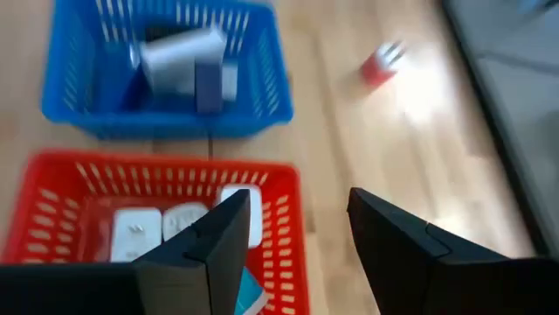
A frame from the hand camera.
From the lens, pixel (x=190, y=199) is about twenty-one centimetres away.
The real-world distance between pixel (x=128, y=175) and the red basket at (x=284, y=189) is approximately ten centimetres.
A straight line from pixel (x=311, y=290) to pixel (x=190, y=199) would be twelve centimetres long.
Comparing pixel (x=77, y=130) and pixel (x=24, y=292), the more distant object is pixel (x=77, y=130).
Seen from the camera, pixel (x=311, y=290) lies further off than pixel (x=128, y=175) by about five centimetres.
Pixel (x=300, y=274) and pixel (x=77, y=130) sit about nineteen centimetres from each other.
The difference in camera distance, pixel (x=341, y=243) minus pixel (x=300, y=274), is eight centimetres.
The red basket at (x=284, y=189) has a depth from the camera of twenty centimetres.
